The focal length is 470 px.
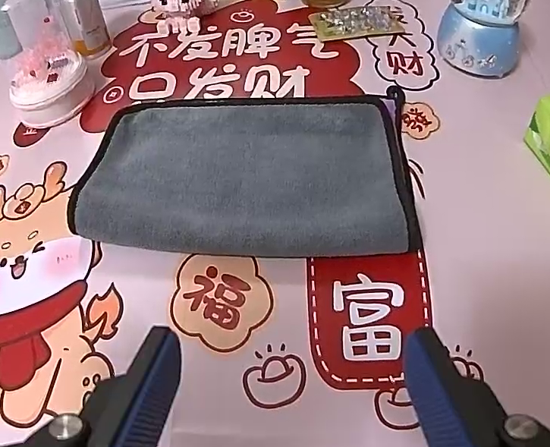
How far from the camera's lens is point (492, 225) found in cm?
37.8

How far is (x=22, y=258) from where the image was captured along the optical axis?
393 mm

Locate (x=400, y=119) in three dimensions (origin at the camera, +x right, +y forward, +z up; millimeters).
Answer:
(127, 452, 105)

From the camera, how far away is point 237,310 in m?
0.35

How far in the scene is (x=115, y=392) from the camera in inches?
3.71

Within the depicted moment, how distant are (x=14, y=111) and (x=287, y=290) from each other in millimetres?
433

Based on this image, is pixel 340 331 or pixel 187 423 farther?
pixel 340 331

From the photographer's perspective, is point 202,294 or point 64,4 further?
point 64,4

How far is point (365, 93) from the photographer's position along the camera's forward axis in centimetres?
48.5

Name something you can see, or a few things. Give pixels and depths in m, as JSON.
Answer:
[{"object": "towel", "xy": [245, 178], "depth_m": 0.415}, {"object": "blister pack", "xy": [359, 23], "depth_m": 0.561}]

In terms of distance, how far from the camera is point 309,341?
0.33 metres

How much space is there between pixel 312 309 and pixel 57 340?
210 millimetres

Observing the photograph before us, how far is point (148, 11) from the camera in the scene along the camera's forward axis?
63.7cm

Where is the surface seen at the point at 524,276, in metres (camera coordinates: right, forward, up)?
(0.208, 0.347, -0.045)

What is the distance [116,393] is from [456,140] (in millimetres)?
426

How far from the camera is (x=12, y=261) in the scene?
1.285ft

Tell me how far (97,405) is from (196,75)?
0.49 metres

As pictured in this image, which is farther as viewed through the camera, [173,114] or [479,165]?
[173,114]
